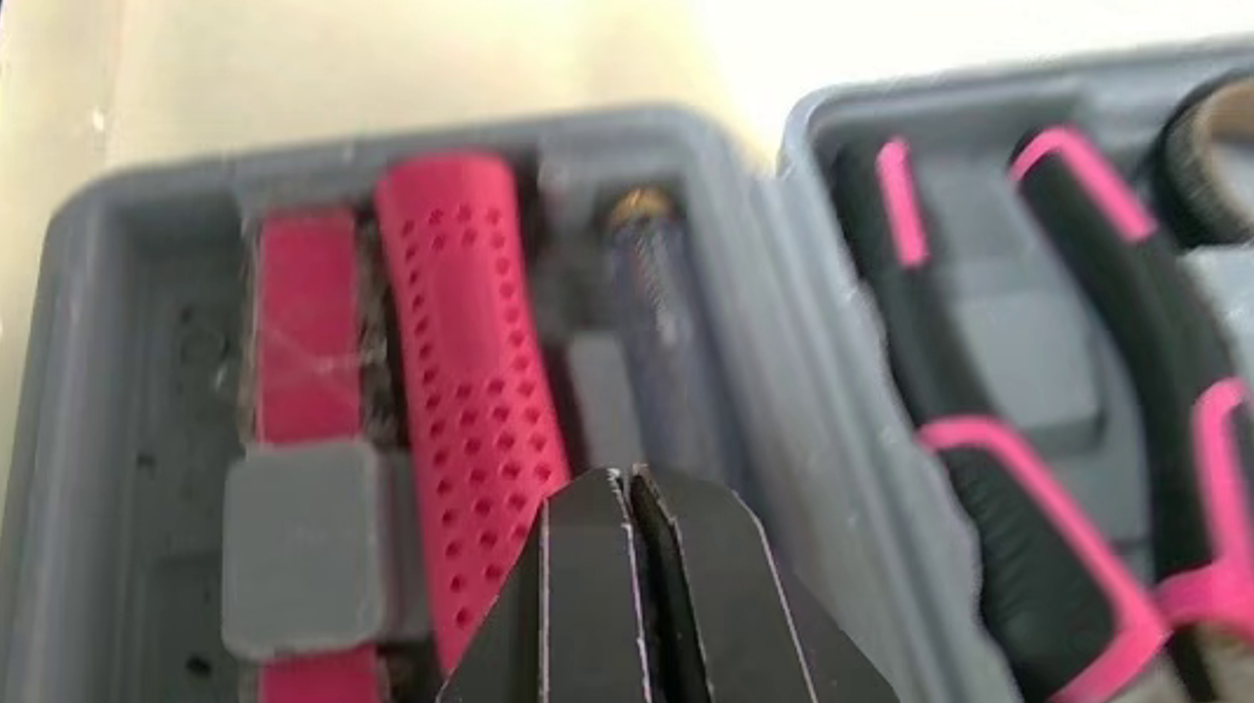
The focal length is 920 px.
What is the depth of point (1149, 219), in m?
0.150
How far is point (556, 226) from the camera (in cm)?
16.6
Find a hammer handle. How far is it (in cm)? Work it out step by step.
Position in the image: (481, 420)
Edges: (409, 419), (551, 400)
Size in pixels = √((551 − 409)² + (419 − 400)²) = 143 px
Physical size ≈ 2.3 cm
Distance from the camera = focal length × physical size ÷ size in pixels = 920 × 2.3 ÷ 143 = 14.8 cm
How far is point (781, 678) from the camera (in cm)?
6.2
